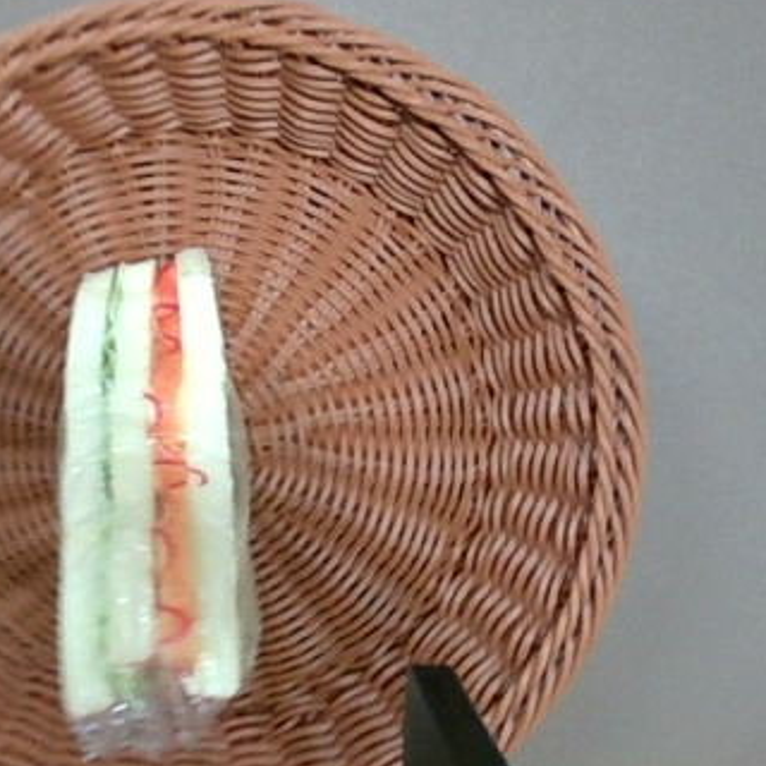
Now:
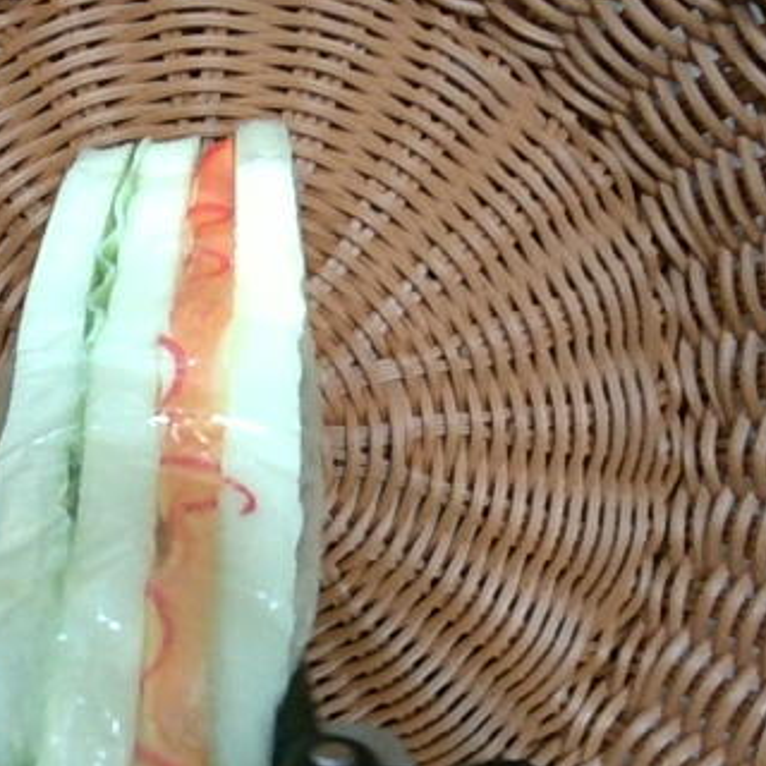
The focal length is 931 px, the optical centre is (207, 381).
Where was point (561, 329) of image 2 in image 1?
[398, 350]
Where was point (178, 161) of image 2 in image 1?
[141, 282]
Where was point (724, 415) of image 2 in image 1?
[510, 393]
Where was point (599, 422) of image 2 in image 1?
[431, 406]
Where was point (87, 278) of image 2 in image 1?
[99, 361]
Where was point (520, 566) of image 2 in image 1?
[392, 501]
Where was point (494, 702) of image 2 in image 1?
[389, 591]
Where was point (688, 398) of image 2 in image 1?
[490, 383]
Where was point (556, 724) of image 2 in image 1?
[432, 602]
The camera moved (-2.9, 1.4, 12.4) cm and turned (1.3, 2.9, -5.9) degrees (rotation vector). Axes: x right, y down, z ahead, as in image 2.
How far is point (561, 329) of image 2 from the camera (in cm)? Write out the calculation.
Match in image 1: (398, 350)
Lens distortion: small
With the camera's turn undone = (398, 350) rotated by (-1.3, -2.9, 5.9) degrees = (350, 388)
Parallax in x = 350 − 561 = -211 px
Pixels from centre = 350 − 207 = 143 px
Depth = (focal length × move right − pixels from centre × move ahead) / parallax = (931 × (-2.9) − 143 × 12.4) / (-211) = (-2699.9 − 1773.2) / (-211) = -4473.1 / (-211) = 21.2 cm
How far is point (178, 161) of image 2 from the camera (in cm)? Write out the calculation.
Match in image 1: (141, 282)
Lens distortion: small
With the camera's turn undone = (141, 282) rotated by (-1.3, -2.9, 5.9) degrees = (103, 294)
Parallax in y = 294 − 161 = 133 px
Pixels from centre = 294 − 381 = -87 px
Depth = (focal length × move down − pixels from centre × move ahead) / parallax = (931 × 1.4 − (-87) × 12.4) / 133 = (1303.4 − (-1078.8)) / 133 = 2382.2 / 133 = 17.9 cm
